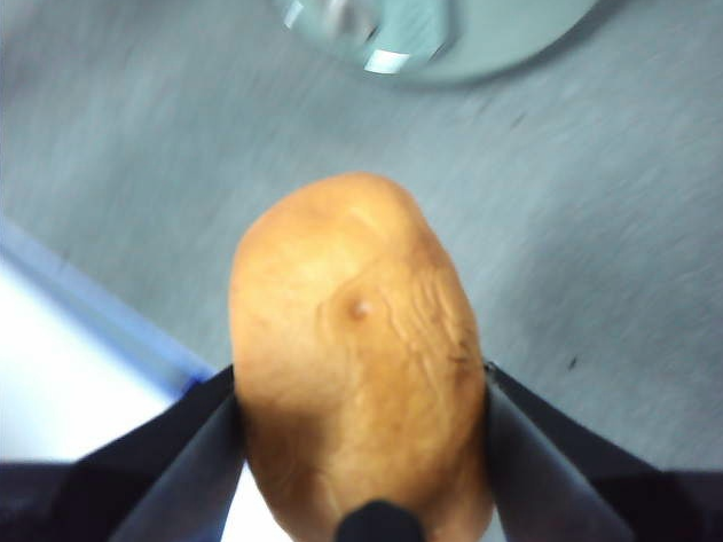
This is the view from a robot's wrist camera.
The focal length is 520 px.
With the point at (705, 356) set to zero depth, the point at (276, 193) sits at 2.4 inches.
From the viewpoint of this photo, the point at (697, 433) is 11.7 inches away.
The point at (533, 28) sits 12.3 inches from the camera.
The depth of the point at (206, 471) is 3.7 inches.
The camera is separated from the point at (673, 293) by 12.5 inches.
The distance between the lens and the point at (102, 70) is 16.2 inches.
